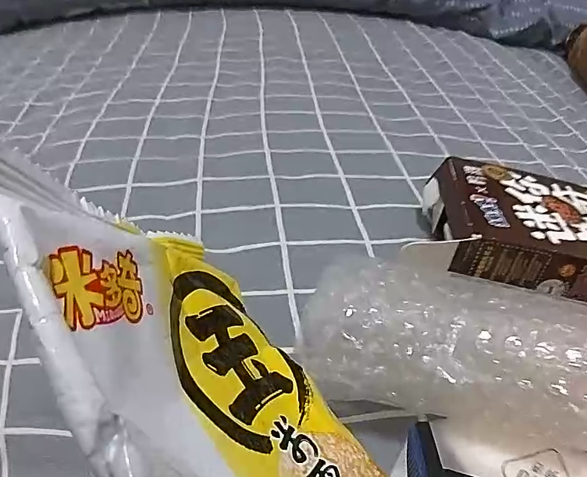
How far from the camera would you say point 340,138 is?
0.389 meters

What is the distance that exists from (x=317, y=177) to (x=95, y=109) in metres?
0.234

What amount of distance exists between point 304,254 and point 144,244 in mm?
189

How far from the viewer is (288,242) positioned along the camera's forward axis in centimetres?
28.0

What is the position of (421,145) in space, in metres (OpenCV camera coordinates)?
(0.105, -0.081, 0.393)

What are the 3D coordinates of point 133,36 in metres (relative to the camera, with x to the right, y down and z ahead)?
(-0.226, -0.285, 0.600)

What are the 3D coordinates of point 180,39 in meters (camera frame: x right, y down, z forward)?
(-0.153, -0.266, 0.586)

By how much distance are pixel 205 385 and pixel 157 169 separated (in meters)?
0.281

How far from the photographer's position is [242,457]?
72 millimetres

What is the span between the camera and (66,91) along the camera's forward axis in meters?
0.459

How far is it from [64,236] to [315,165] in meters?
0.293

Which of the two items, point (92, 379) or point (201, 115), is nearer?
point (92, 379)

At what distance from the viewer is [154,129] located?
385mm

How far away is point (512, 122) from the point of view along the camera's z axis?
473 millimetres

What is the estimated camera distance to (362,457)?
101 millimetres

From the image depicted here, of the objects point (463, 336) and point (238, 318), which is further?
point (463, 336)

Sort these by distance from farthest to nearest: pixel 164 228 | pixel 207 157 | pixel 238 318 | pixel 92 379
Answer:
pixel 207 157
pixel 164 228
pixel 238 318
pixel 92 379

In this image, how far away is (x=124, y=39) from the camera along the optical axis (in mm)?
588

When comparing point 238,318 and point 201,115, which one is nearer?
point 238,318

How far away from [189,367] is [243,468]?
19mm

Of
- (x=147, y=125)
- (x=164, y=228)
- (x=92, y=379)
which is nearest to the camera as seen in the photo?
(x=92, y=379)

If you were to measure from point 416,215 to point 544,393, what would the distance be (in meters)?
0.174

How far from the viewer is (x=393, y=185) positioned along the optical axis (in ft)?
1.107
